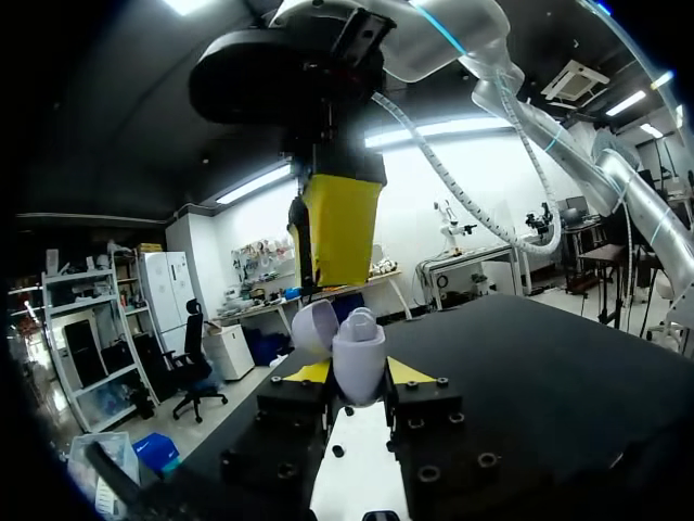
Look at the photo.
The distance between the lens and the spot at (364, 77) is 7.9 cm.
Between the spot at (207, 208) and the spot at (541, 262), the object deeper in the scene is the spot at (207, 208).
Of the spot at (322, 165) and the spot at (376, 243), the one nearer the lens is the spot at (322, 165).
